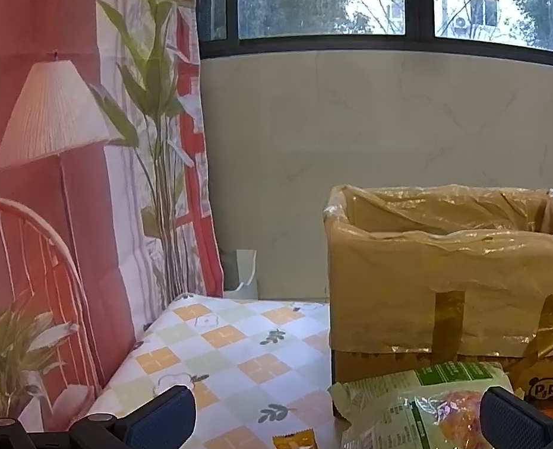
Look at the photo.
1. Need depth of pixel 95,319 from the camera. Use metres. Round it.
It's roughly 0.60 m from the lens.
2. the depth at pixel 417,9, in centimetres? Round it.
It's 156 cm away.
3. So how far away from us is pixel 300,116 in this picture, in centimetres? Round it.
Looks like 160 cm.
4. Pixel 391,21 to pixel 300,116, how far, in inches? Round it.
I'd say 22 in.
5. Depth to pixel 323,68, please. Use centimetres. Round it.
Looks like 154 cm.
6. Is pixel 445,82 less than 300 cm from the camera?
Yes
